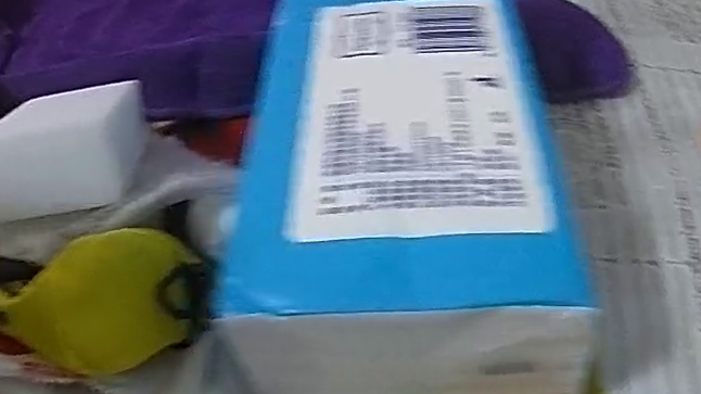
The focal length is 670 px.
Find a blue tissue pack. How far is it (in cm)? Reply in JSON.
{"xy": [405, 253], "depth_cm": 15.3}
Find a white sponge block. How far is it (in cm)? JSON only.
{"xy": [67, 150], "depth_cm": 20.2}
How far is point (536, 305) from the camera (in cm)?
14.1
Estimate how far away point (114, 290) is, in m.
0.181
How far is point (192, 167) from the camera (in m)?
0.232
